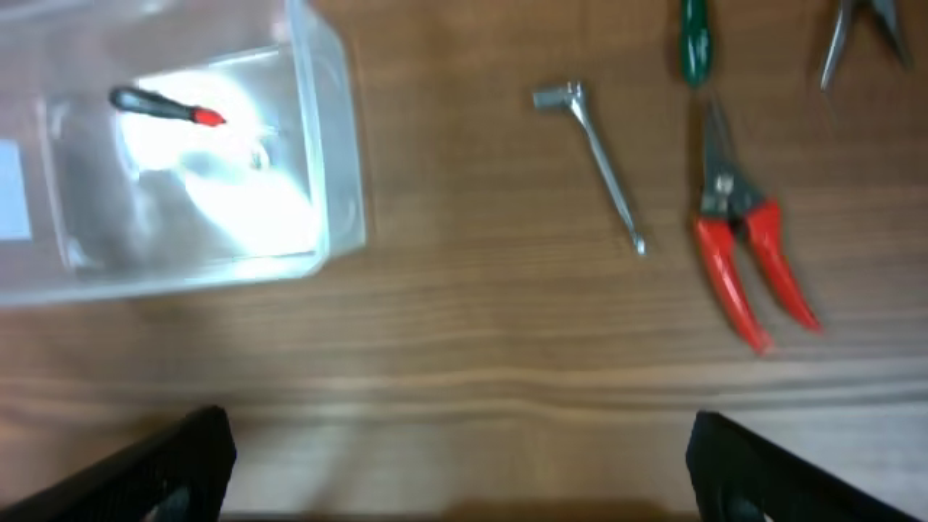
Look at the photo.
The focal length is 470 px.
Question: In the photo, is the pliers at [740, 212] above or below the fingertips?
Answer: above

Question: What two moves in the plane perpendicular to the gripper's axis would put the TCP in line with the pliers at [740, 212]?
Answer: right by 18.1 cm; down by 2.7 cm

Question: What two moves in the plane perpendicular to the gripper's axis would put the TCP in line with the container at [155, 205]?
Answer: left by 25.9 cm; down by 5.1 cm

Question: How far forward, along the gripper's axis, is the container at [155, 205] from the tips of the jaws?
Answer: 30.5 cm

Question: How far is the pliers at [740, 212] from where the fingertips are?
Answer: 28.5 cm

